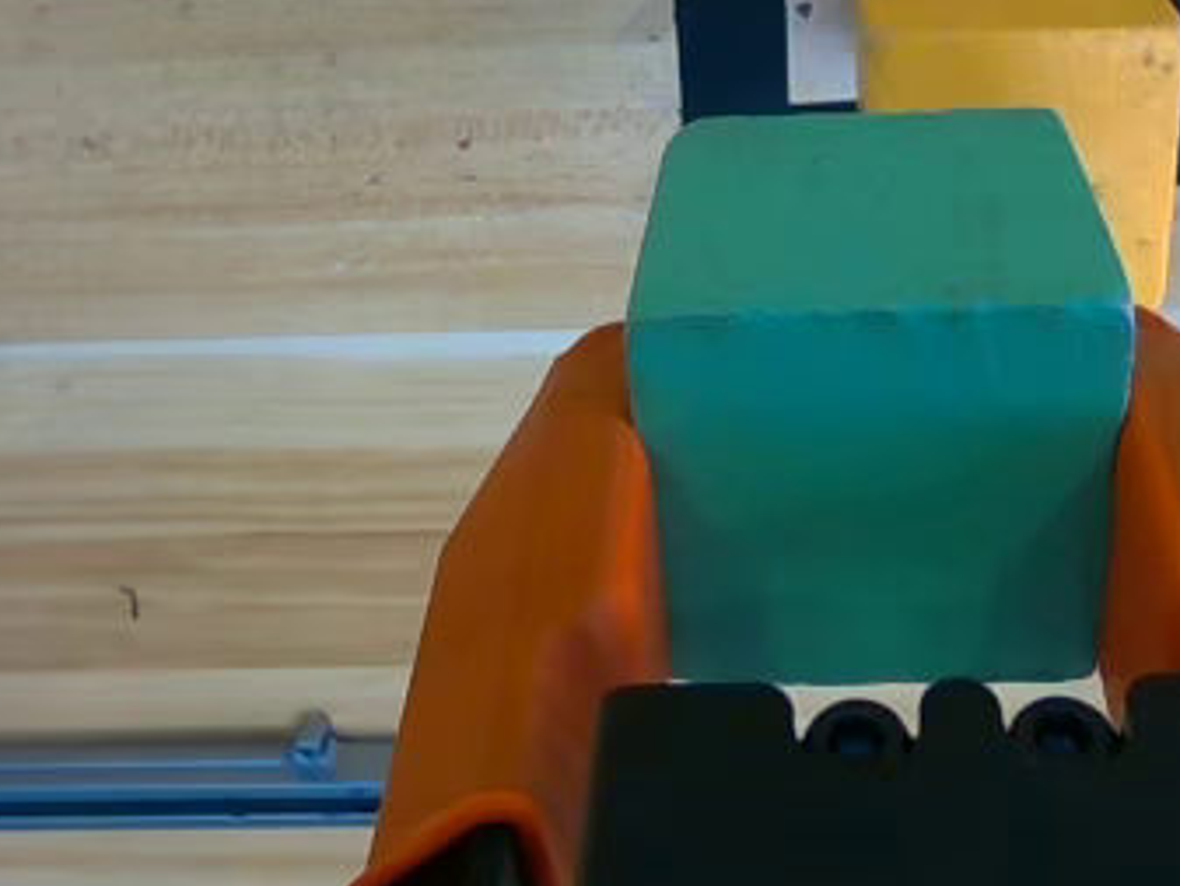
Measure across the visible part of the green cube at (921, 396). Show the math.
Real span ~ 4.1 cm
Endpoints: (632, 402), (1129, 393)
Span in the image = sqrt((1129 - 632)**2 + (402 - 393)**2) = 497 px
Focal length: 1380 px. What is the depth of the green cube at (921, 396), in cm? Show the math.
Depth = focal length * real span / span in the image = 1380 * 4.1 / 497 = 11.4 cm
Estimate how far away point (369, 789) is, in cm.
32.8
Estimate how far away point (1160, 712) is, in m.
0.077
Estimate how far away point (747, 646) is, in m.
0.125
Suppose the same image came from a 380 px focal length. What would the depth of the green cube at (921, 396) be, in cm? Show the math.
Depth = focal length * real span / span in the image = 380 * 4.1 / 497 = 3.1 cm
